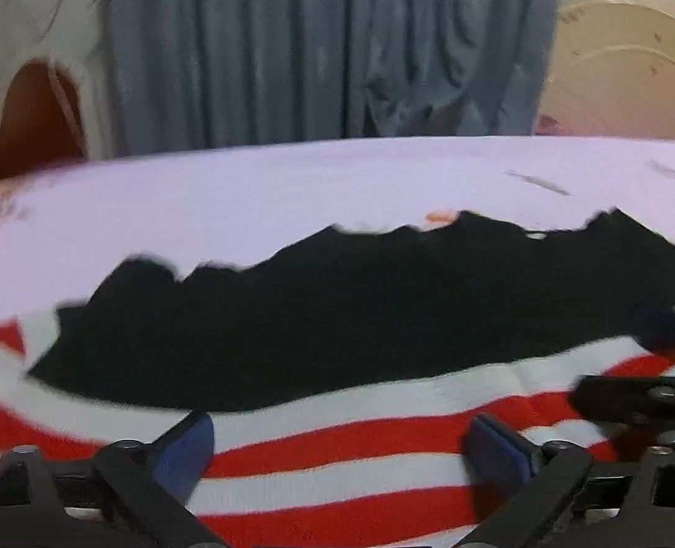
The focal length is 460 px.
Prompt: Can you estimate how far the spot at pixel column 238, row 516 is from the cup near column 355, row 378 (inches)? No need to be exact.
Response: not in frame

Prompt: The spot at pixel column 617, row 101 vs the spot at pixel column 348, row 291, which is nearer the lens?
Response: the spot at pixel column 348, row 291

Prompt: Please give distance of the spot at pixel column 309, row 20 from the spot at pixel column 463, row 480. Use inches. No need to be exact.
Response: 56 inches

Prompt: Give a pixel on a pale lilac sheet, and its distance along the optical axis in inches.
Response: column 281, row 192, 14 inches

